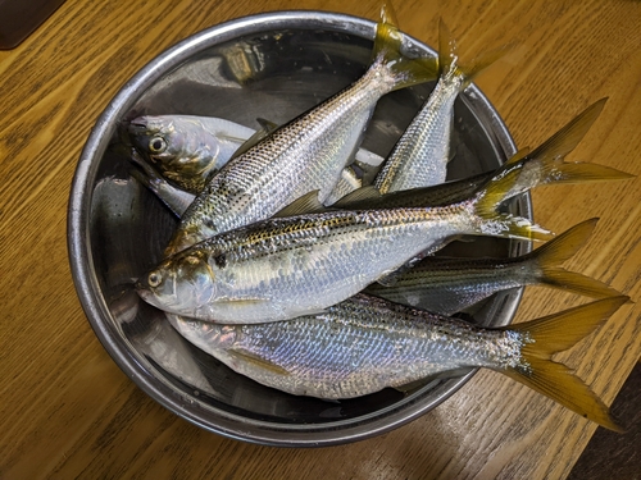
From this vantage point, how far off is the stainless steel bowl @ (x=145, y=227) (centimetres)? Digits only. 53.1
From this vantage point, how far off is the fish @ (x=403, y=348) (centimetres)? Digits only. 48.5
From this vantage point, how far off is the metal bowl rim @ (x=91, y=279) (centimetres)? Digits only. 47.4
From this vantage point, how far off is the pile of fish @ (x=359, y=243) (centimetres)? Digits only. 47.5
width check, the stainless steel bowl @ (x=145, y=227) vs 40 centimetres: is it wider No.
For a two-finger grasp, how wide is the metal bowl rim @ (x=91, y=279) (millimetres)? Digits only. 263
